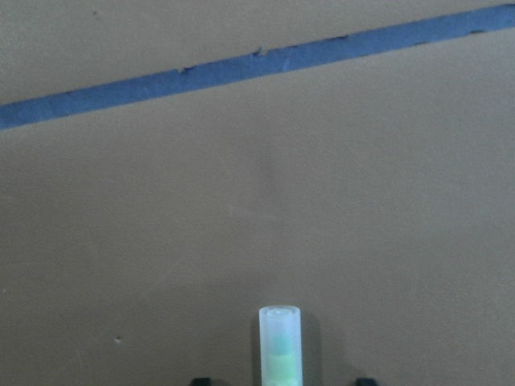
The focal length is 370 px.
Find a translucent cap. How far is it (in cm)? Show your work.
Location: (279, 321)
Endpoints: (261, 346), (300, 345)
Span in pixels = √((300 - 261)² + (346 - 345)²) = 39 px
Real span ≈ 1.5 cm
Distance = focal length · real span / span in pixels = 370 · 1.5 / 39 = 14.2 cm
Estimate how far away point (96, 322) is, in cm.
15.0
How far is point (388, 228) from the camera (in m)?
0.150
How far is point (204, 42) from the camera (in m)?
0.152
